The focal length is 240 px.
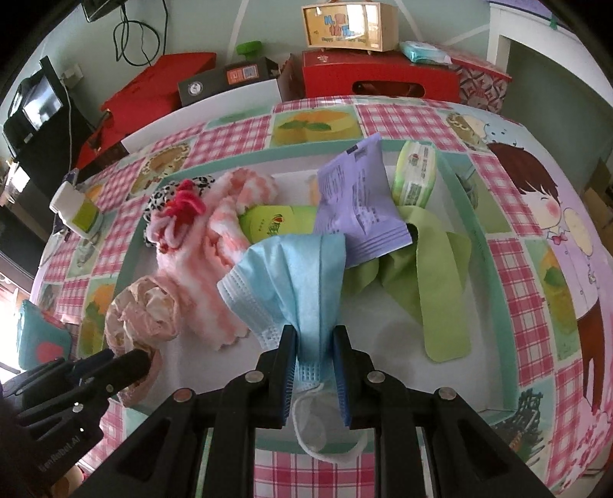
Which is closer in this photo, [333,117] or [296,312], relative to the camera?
[296,312]

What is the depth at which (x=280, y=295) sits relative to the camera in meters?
0.117

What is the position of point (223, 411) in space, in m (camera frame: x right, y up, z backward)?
(-0.027, -0.044, -0.060)

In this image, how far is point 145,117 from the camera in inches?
13.34

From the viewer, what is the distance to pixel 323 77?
1.091ft

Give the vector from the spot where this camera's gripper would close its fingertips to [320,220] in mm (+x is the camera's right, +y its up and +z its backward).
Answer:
(5, 67, -13)

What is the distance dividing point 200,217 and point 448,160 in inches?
9.87

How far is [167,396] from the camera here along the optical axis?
0.134 meters

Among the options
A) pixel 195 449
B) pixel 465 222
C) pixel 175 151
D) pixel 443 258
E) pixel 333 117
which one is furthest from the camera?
pixel 175 151

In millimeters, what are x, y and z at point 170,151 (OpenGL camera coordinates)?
(-232, 197, -303)

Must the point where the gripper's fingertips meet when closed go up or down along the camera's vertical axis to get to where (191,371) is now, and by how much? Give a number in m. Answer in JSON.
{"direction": "down", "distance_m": 0.036}

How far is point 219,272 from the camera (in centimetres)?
14.7

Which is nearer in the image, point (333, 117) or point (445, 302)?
point (445, 302)

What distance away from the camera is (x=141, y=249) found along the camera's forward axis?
18.9 centimetres

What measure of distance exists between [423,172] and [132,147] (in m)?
0.614

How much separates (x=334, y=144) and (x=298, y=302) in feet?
0.523

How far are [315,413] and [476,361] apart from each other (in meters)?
0.108

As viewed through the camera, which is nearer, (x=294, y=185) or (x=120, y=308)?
(x=120, y=308)

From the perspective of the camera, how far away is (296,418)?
0.112 m

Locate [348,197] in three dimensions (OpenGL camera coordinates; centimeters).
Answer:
(2.1, 4.0, -12.7)

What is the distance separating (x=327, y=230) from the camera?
0.414 ft

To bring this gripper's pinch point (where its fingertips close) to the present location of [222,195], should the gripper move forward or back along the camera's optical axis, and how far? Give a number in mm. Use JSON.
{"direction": "forward", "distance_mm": 34}

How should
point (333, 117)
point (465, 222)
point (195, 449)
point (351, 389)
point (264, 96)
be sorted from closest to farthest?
point (195, 449) → point (351, 389) → point (465, 222) → point (333, 117) → point (264, 96)

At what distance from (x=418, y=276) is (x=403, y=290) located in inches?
1.04

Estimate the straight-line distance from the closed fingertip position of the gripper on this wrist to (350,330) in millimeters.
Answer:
27

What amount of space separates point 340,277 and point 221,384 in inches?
4.20

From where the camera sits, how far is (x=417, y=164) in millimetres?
116
